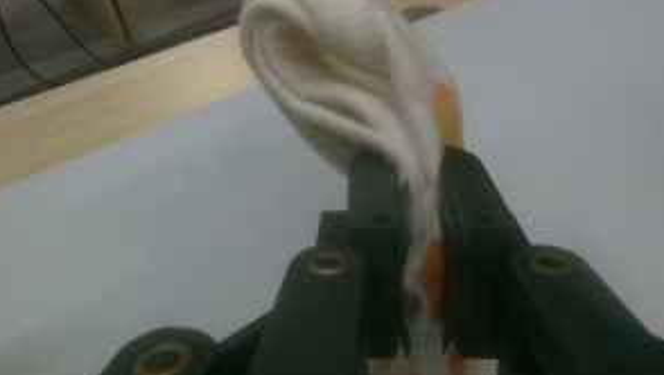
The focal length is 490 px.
Measured from the camera, the surface at (477,229) is 7.7 cm away.
Measured from the camera, the surface at (66,134) is 33.3 cm away.
Measured from the camera, the surface at (116,44) is 140.9 cm away.
Measured from the camera, the surface at (278,267) is 25.1 cm away.
Measured from the camera, the surface at (206,23) is 147.5 cm away.
Measured from the camera, the surface at (211,294) is 24.2 cm away.
The straight-line distance between the surface at (281,86) and the surface at (116,44) is 147.7 cm.
The z-distance from the camera to the surface at (281,86) is 11.5 cm.
